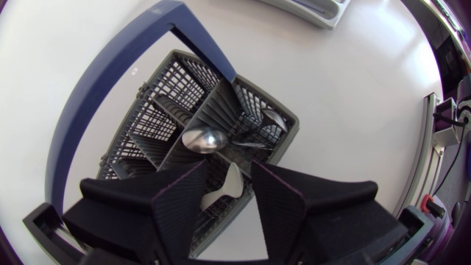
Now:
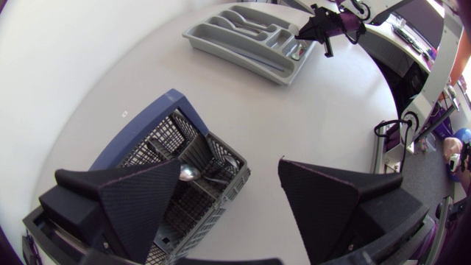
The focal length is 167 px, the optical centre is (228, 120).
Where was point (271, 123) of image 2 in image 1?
[316, 73]
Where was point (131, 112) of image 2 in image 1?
[144, 68]
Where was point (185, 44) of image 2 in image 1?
out of view
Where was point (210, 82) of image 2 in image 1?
[237, 23]
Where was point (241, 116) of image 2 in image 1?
[278, 63]
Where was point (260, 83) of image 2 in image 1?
[298, 25]
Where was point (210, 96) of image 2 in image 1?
[238, 39]
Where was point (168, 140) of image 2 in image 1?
[183, 94]
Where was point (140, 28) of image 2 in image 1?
out of view
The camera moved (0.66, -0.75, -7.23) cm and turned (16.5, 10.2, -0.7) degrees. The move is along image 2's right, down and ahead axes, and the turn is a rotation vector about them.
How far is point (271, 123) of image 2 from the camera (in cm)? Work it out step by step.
Match in image 1: (316, 73)
Lens distortion: too large to triangulate
Depth by eye ≈ 34.9 cm
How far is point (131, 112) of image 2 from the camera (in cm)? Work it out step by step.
Match in image 1: (144, 68)
Lens distortion: too large to triangulate
Depth by eye ≈ 39.5 cm
